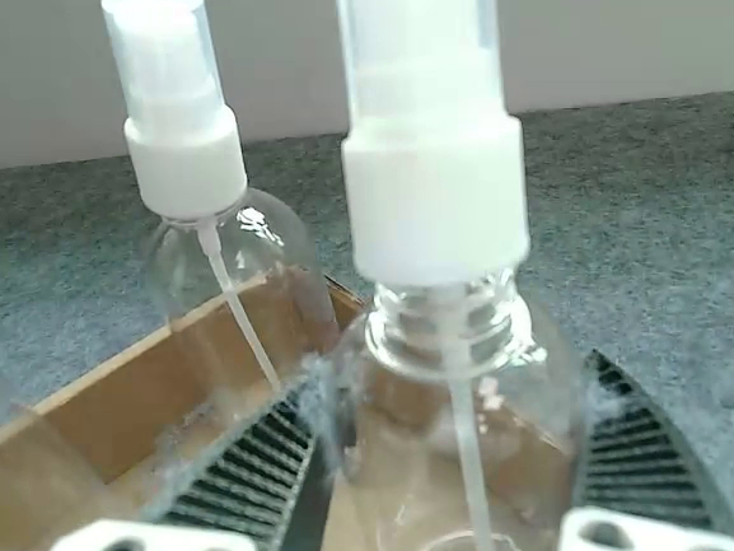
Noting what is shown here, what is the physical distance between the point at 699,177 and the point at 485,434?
0.246 metres

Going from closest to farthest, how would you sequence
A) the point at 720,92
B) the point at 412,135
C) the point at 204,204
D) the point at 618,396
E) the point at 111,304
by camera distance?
the point at 412,135 → the point at 618,396 → the point at 204,204 → the point at 111,304 → the point at 720,92

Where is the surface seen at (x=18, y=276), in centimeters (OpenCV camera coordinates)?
(-18.8, 0.1, 31.3)

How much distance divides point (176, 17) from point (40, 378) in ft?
0.663

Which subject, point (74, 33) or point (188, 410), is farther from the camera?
point (74, 33)

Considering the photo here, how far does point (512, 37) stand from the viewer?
1.069 ft

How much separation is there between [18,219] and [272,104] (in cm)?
17.4

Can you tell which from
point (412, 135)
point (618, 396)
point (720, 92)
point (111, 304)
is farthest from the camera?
point (720, 92)

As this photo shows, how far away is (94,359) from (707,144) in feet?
1.018

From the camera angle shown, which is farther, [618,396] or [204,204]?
[204,204]

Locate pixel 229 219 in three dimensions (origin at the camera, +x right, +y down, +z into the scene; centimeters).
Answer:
(-3.0, -1.2, 12.8)

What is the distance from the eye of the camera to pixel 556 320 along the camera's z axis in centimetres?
22.1

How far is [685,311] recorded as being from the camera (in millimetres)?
213

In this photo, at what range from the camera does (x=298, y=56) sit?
34.6 cm

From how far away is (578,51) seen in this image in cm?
32.7

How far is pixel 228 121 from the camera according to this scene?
118mm

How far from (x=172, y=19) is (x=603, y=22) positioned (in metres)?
0.285

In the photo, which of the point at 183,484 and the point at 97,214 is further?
the point at 97,214

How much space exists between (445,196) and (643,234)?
0.212 m

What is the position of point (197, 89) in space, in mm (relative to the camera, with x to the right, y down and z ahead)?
(-32, -35, 109)

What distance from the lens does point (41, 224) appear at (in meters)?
0.352

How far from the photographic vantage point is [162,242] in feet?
0.435

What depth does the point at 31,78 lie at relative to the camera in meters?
0.375
